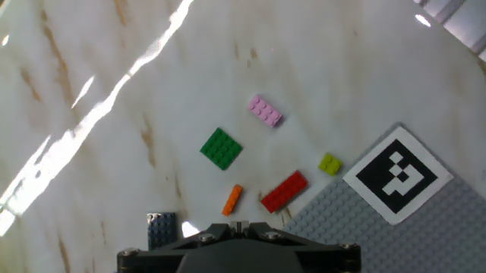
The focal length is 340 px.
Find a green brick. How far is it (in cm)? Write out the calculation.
Position in the image: (222, 149)
Opposite edges: (209, 139), (233, 159)
Span in the image = √((233 − 209)² + (159 − 139)²) = 31 px
Real span ≈ 3.2 cm
Depth = focal length × real span ÷ span in the image = 340 × 3.2 ÷ 31 = 35.1 cm
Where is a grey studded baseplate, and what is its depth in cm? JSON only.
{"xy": [434, 243], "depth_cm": 31.6}
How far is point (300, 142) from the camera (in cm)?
33.2
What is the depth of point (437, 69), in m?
0.302
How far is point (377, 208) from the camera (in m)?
0.321
